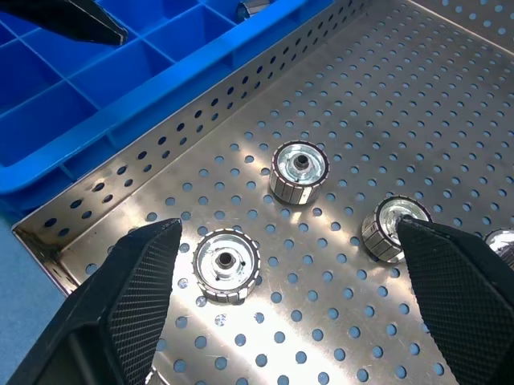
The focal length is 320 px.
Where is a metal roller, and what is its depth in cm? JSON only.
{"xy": [300, 166], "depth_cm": 21.3}
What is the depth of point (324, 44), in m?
0.312
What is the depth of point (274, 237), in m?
0.219
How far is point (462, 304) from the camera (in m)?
0.071
